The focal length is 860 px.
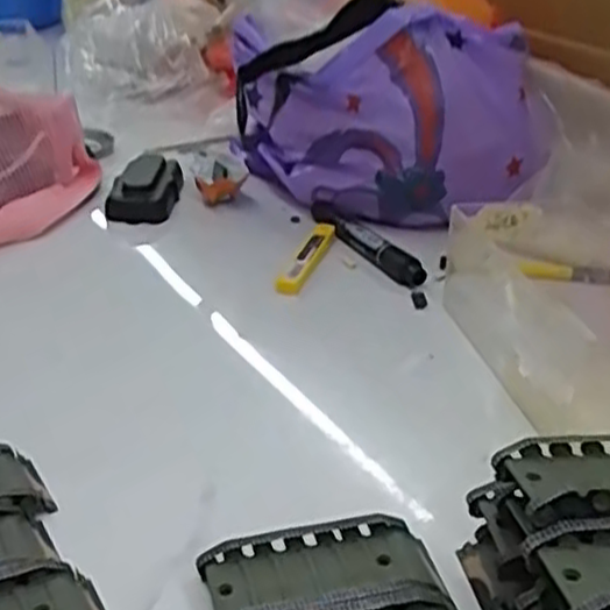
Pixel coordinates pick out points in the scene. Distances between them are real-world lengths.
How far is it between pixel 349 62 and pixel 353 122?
0.148ft

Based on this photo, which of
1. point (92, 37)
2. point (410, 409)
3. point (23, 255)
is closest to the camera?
point (23, 255)

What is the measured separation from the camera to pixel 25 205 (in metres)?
0.661

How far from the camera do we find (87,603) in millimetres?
329

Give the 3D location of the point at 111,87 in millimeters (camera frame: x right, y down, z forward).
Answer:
(-217, -242, 962)

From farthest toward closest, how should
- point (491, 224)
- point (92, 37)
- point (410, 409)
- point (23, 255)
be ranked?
point (92, 37), point (410, 409), point (23, 255), point (491, 224)

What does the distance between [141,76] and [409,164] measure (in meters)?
0.435

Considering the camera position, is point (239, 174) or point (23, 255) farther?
point (239, 174)

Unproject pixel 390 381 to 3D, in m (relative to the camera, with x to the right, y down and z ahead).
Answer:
(0.074, 0.066, 0.745)

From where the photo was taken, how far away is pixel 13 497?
1.220 feet

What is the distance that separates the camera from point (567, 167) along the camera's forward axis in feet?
2.067

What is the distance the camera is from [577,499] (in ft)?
1.004

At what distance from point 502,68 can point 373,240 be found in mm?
170

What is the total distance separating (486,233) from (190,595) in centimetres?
32.0

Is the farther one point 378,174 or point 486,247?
point 378,174

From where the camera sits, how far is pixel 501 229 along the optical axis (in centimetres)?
56.4

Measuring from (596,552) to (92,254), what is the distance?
49.3 cm

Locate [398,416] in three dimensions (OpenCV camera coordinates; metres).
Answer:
(0.083, 0.098, 0.757)

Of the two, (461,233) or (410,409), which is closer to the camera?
(461,233)

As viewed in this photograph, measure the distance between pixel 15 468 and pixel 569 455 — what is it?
0.249 m

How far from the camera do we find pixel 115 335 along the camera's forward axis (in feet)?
2.205

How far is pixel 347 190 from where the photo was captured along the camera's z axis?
2.272 ft

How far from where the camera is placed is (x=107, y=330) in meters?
0.667
